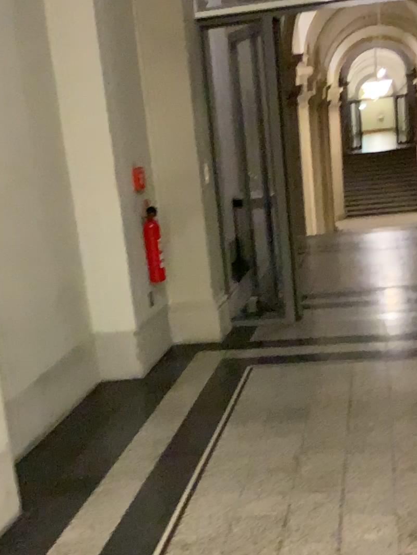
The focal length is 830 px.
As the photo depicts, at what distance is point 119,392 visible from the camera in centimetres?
492

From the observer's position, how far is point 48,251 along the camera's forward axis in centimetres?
471

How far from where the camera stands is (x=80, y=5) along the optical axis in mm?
4866

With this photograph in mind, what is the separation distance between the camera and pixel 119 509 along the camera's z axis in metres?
3.25

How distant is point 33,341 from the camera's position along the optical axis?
437cm

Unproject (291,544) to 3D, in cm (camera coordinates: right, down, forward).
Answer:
(29, 93, 284)

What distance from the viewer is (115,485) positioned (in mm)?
3483

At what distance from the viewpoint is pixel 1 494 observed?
10.6ft

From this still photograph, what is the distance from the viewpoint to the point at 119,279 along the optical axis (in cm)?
501

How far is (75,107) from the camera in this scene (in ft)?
16.0

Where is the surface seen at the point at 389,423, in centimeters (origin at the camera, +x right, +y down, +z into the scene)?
(86, 70, 391)

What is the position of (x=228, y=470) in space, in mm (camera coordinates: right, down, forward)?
(88, 836, 3552)
